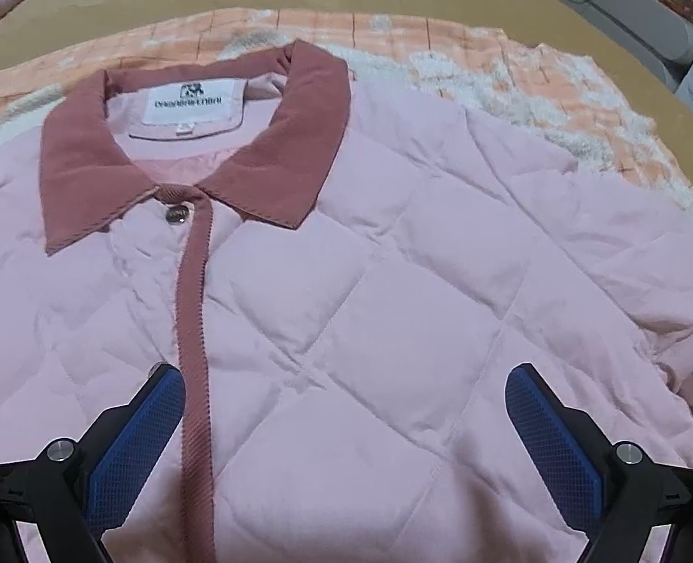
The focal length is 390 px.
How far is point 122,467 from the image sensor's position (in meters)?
0.069

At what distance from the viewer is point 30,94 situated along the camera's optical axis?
0.282 m

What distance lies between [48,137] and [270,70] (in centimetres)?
18.2

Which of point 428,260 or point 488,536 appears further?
point 428,260

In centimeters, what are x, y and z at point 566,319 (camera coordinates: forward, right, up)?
(17.7, 11.2, -2.1)

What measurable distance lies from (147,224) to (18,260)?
0.292 ft

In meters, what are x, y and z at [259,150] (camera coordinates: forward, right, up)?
(0.219, -0.051, 0.077)

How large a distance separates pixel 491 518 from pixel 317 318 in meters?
0.116

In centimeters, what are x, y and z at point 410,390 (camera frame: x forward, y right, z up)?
(16.0, 2.7, -4.6)

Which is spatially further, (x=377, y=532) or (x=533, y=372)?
(x=377, y=532)

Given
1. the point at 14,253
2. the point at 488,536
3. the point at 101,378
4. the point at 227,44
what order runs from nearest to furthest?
the point at 488,536, the point at 101,378, the point at 14,253, the point at 227,44

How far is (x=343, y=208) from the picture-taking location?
20.9cm

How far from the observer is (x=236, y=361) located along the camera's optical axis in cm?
16.2

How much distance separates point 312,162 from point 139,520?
202mm

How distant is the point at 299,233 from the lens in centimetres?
19.9

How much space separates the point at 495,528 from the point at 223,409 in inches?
4.80

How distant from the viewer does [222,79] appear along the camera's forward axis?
0.870ft

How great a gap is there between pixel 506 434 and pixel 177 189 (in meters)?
0.210

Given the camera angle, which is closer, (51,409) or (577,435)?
(577,435)

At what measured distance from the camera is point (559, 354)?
169mm

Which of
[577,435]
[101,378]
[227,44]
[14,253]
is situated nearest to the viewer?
[577,435]

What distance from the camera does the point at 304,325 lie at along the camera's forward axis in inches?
6.82

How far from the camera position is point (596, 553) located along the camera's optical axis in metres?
0.042
